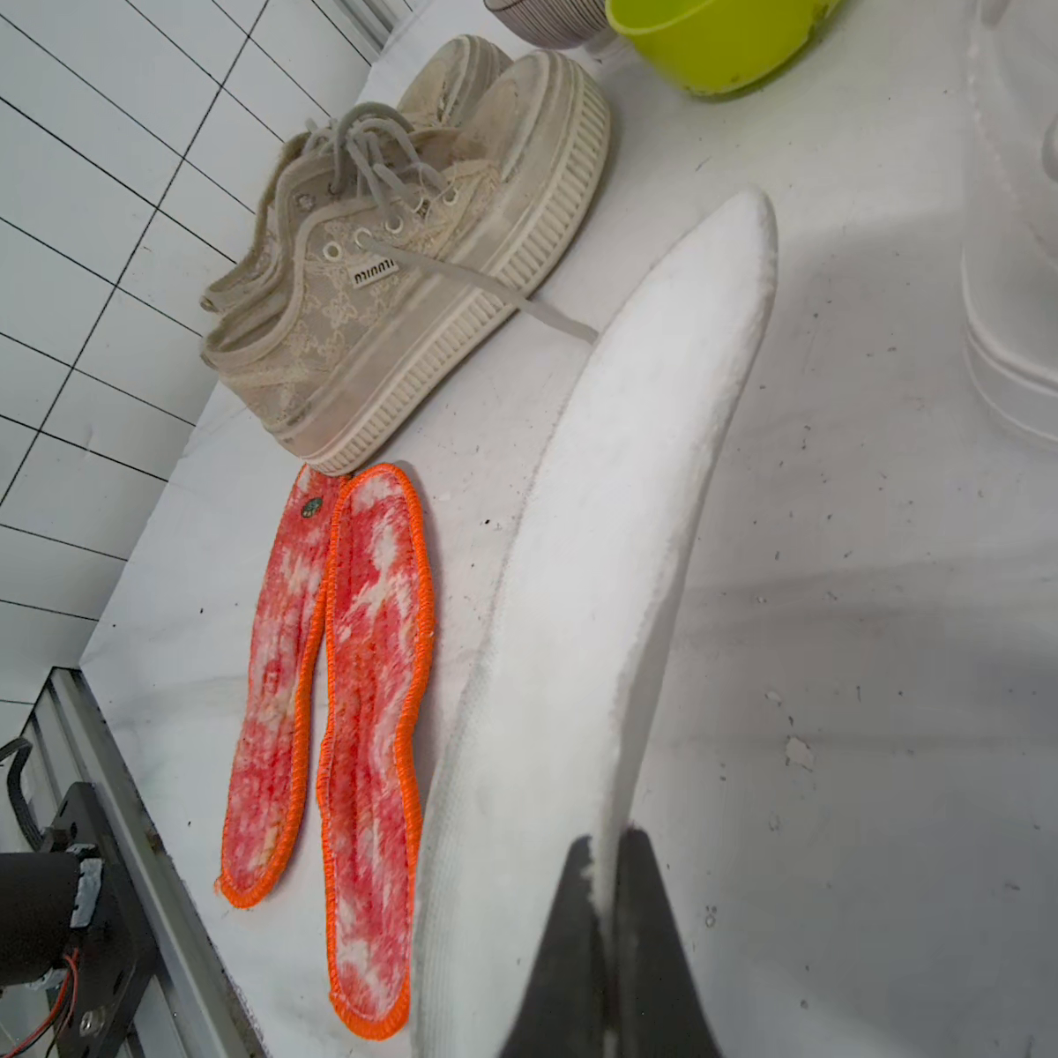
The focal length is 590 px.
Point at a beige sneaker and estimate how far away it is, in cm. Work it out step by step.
Location: (443, 236)
Opposite edges: (216, 369), (604, 159)
Size in the image = √((604 − 216)² + (369 − 159)²) = 441 px
Actual size ≈ 22.3 cm
Depth = focal length × actual size ÷ size in the image = 590 × 22.3 ÷ 441 = 29.8 cm
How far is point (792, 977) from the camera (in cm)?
14.7
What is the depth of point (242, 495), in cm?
47.7
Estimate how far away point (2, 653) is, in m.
0.56
